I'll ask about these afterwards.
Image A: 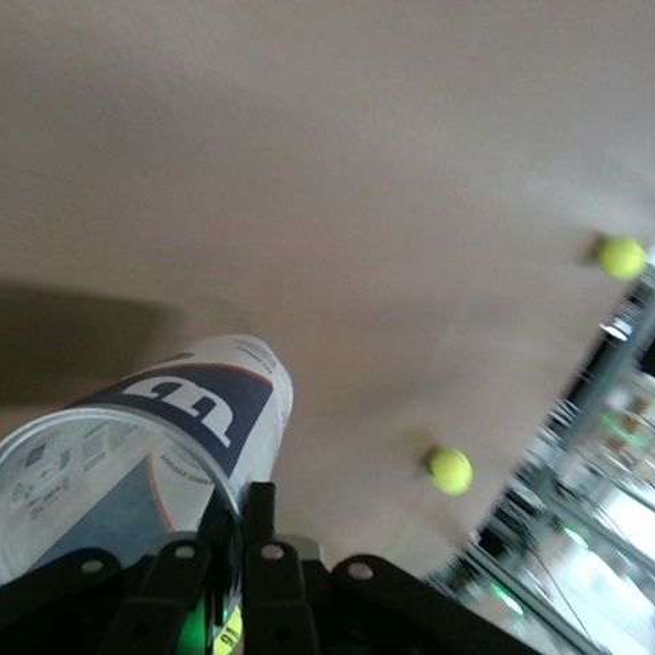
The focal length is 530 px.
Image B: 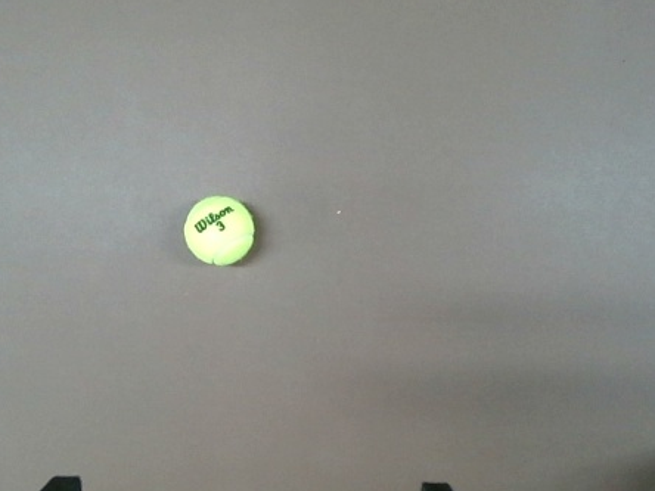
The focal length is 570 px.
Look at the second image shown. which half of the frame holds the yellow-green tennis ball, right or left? left
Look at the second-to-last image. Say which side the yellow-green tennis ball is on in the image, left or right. right
